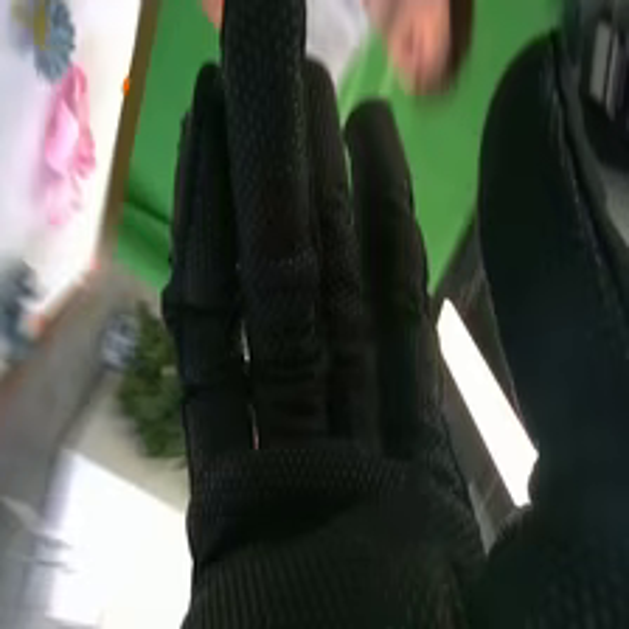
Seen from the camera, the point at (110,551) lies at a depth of 204.7 cm.
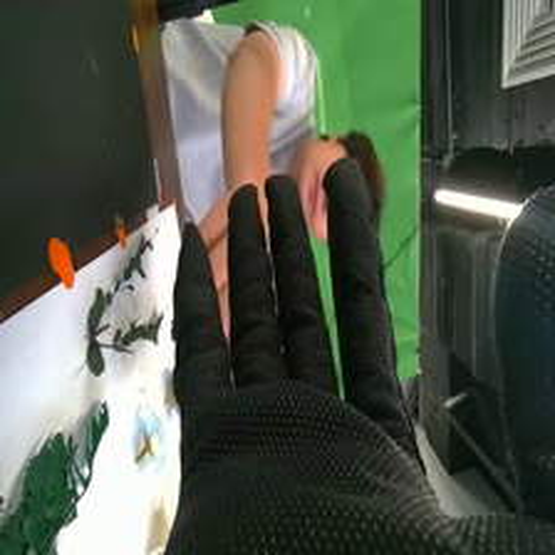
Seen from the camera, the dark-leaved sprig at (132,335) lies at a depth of 26.1 cm.
